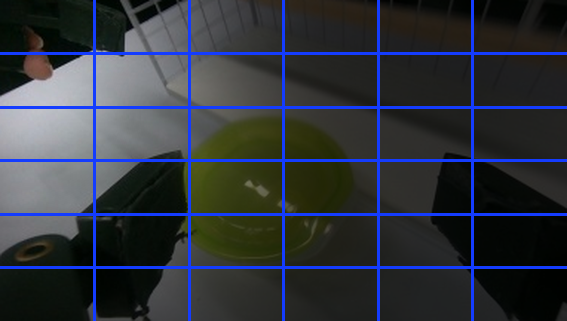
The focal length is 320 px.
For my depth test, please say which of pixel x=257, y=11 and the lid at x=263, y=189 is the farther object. pixel x=257, y=11
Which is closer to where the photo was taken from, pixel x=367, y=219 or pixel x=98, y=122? pixel x=367, y=219
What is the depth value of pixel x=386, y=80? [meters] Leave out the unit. 0.309
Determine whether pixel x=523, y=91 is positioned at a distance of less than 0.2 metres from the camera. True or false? False
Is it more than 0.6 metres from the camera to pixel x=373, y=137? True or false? False
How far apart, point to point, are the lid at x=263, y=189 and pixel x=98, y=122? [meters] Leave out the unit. 0.255
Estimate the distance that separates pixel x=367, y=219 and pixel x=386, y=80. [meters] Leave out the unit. 0.146
